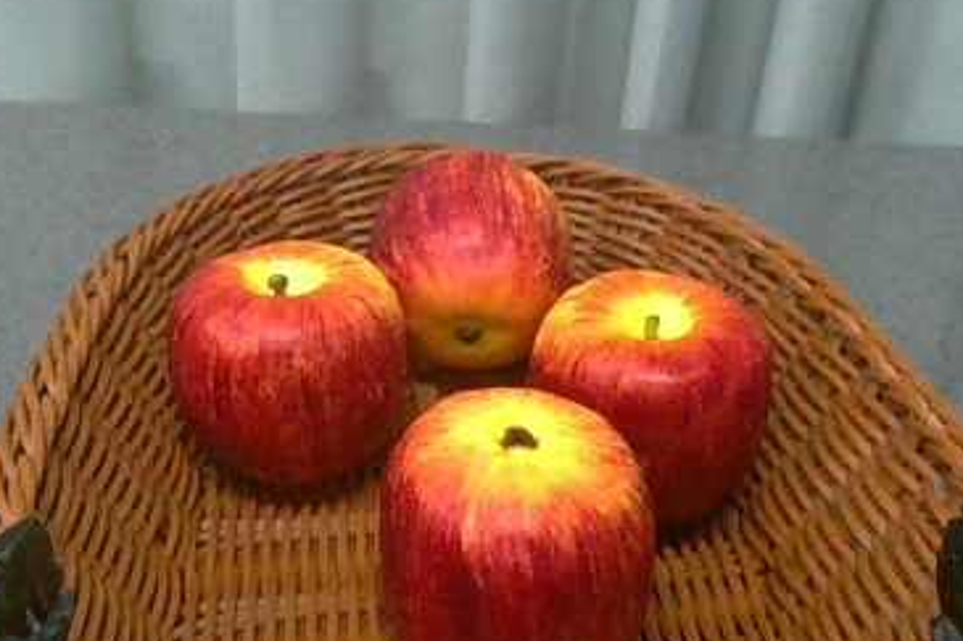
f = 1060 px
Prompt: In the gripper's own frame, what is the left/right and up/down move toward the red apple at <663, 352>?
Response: 6.6 cm right, 8.0 cm down.

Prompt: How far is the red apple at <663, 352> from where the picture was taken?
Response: 28.2 cm.

